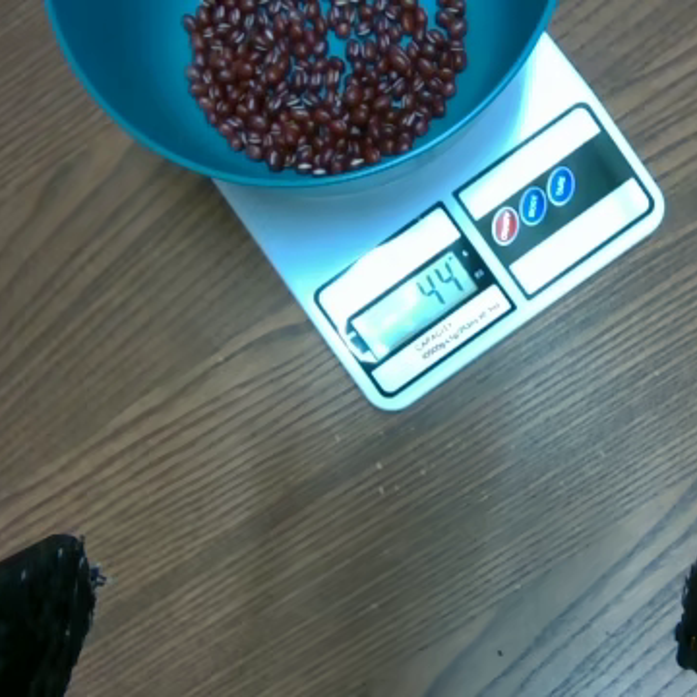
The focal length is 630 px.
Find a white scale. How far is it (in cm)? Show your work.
Pixel: (424, 252)
Opposite edges: (301, 302), (595, 97)
Span in the image = sqrt((595 - 301)^2 + (302 - 97)^2) = 358 px
Real span: about 15.1 cm
Distance from the camera = focal length * real span / span in the image = 630 * 15.1 / 358 = 26.6 cm
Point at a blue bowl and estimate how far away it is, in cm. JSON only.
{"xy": [122, 39], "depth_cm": 22.4}
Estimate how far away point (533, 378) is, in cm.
27.9
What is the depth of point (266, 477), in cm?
28.5
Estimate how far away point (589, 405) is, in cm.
27.7
